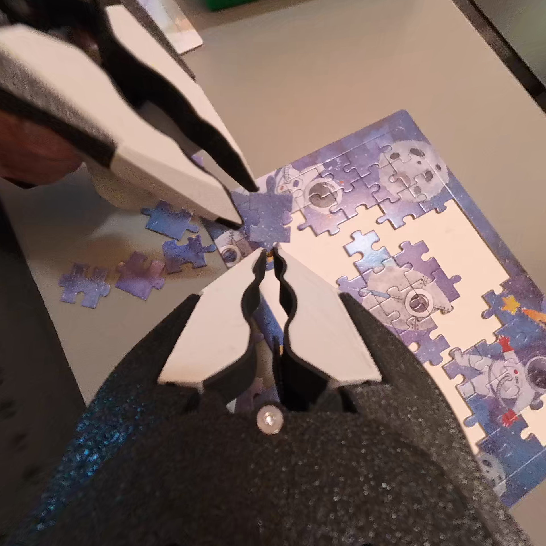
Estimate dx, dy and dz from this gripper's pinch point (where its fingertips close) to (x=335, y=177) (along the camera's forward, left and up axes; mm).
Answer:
(48, -56, 68)

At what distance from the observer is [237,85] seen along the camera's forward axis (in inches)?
8.47

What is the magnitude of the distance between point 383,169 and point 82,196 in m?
0.26

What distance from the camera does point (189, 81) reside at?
0.401 feet

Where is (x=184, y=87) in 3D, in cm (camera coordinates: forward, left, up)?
(11.8, 4.6, 9.6)

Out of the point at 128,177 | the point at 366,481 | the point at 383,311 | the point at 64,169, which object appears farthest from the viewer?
the point at 383,311

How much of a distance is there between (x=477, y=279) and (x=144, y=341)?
9.43 inches

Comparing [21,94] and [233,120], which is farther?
[233,120]

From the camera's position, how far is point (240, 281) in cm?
10.2

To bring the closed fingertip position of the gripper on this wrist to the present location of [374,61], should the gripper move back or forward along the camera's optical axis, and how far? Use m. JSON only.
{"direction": "forward", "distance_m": 0.073}

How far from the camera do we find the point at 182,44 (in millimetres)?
220

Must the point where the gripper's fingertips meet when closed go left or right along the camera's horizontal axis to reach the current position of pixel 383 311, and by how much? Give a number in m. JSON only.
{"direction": "right", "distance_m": 0.088}

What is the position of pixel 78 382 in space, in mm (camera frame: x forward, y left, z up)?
(164, 139, -78)

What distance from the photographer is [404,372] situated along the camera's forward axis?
65 millimetres

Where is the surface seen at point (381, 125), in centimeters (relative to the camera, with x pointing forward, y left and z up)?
(21.2, -10.0, 13.7)

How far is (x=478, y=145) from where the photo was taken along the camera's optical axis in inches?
8.32

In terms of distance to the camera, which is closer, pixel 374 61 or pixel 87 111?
pixel 87 111

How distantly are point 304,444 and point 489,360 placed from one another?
0.682 ft

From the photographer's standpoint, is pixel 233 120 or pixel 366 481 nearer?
pixel 366 481

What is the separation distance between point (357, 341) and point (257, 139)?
0.649ft

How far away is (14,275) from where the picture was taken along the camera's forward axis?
166 mm

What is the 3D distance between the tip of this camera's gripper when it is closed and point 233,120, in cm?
14.0

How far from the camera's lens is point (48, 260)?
179 millimetres

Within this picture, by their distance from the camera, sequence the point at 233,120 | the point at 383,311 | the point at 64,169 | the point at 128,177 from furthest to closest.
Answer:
the point at 233,120
the point at 383,311
the point at 64,169
the point at 128,177

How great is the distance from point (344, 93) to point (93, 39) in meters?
0.20

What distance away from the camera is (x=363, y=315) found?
0.09 metres

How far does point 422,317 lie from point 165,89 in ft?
0.73
